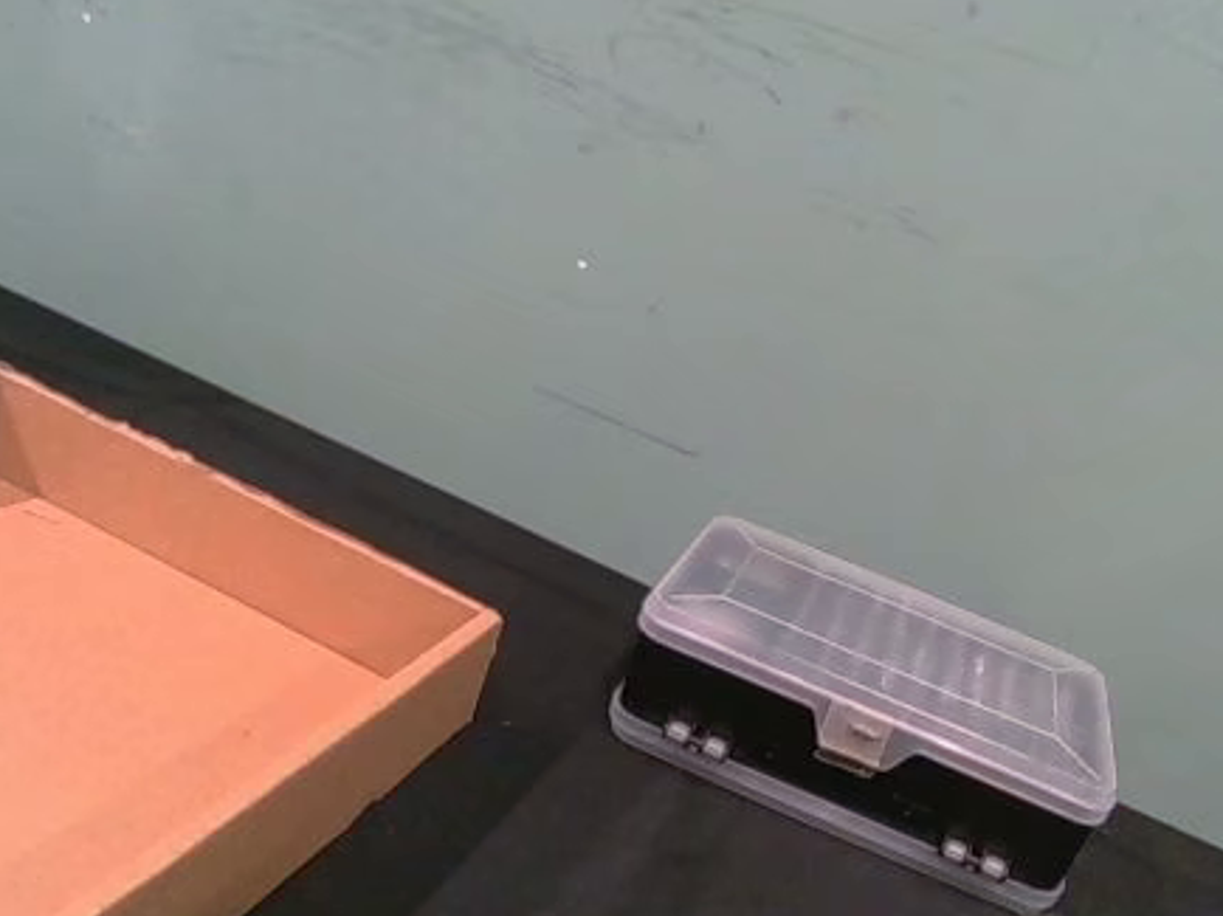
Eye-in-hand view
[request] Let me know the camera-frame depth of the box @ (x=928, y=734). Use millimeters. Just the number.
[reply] 332
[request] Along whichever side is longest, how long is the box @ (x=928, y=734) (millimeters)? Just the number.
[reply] 154
